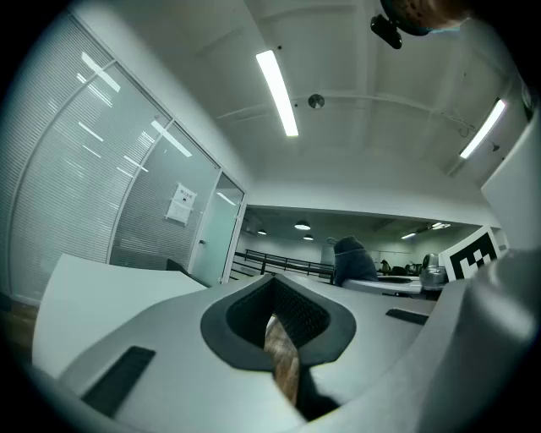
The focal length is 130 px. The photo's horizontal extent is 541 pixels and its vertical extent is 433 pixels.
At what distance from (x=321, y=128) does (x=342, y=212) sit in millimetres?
1948

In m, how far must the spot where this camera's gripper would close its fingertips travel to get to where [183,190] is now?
2.014

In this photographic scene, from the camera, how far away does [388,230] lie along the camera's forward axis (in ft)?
15.585

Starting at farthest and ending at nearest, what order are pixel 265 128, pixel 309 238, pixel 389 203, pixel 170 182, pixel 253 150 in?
pixel 309 238, pixel 253 150, pixel 265 128, pixel 389 203, pixel 170 182

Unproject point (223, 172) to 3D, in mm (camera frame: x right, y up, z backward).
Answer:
(-937, 829, -2394)

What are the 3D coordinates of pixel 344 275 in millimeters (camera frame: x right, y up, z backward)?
(98, -82, -148)

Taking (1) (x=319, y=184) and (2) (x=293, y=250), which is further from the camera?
(2) (x=293, y=250)

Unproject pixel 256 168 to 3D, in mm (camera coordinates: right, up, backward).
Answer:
(-412, 1301, -3566)

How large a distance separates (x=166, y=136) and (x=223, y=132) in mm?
1222

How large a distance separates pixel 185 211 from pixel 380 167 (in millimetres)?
4006

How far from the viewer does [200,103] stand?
1.583m

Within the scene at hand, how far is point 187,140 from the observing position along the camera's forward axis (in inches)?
61.12

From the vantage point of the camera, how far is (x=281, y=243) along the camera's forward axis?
613.8 centimetres

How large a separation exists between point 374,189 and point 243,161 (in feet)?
9.984

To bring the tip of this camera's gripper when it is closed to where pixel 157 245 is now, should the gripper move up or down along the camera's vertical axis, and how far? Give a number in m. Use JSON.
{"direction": "down", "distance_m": 0.357}

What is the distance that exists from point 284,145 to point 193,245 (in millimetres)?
3087

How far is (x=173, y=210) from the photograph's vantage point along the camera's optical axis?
4.965ft

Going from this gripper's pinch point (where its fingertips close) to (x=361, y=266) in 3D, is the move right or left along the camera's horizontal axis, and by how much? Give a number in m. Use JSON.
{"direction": "right", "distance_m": 0.110}

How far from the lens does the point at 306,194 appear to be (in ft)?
9.355

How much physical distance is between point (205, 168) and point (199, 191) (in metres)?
0.407

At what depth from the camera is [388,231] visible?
4.752 meters

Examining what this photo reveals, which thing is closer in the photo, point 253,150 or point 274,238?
point 253,150

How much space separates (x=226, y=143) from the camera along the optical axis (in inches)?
92.79

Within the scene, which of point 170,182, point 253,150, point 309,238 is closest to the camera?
point 170,182

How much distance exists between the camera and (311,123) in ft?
7.945

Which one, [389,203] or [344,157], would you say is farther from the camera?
[344,157]

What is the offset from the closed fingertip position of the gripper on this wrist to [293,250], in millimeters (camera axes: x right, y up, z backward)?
(1066, -1684, -5728)
